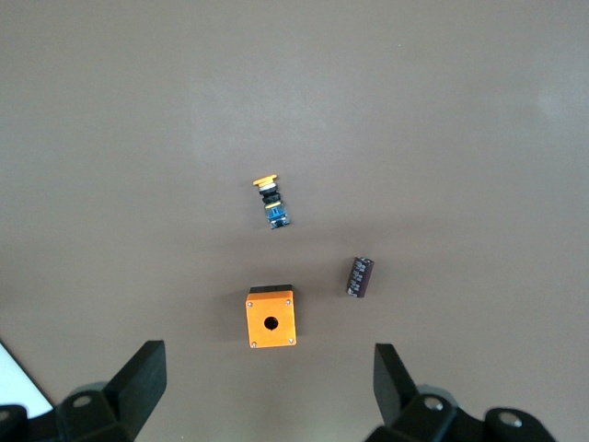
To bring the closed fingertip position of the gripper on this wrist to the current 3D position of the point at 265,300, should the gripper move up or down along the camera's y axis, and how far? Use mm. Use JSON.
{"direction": "down", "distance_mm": 58}

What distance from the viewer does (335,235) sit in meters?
0.584

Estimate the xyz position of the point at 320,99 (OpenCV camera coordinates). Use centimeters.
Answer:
(3.7, -18.9, 55.0)

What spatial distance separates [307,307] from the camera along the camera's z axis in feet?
1.980

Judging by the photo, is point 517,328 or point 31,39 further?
point 517,328

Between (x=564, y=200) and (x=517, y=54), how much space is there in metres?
0.246

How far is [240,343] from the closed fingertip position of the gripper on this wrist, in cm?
48.1

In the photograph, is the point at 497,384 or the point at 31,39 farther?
the point at 497,384

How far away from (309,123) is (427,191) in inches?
8.61

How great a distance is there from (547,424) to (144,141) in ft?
2.826

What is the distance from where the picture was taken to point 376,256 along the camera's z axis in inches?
23.26

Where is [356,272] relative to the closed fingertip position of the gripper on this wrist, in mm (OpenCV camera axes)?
(107, 20, 411)

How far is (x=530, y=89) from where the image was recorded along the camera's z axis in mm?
551

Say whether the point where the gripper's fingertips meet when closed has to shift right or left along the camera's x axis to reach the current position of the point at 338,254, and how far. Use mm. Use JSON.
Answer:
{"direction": "right", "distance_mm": 79}

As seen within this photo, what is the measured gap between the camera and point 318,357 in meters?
0.619

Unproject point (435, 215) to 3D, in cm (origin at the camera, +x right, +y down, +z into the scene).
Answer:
(22.7, -1.2, 58.1)

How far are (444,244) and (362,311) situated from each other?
17.8cm

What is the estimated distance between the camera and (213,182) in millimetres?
568

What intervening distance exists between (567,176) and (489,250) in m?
0.172

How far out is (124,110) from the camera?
0.548 metres

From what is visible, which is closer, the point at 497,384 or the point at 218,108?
the point at 218,108

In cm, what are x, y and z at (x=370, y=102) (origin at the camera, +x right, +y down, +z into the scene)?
(11.4, -18.6, 55.1)

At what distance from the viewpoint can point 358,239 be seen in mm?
586

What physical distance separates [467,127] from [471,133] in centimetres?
1.2

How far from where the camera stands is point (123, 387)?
115 millimetres
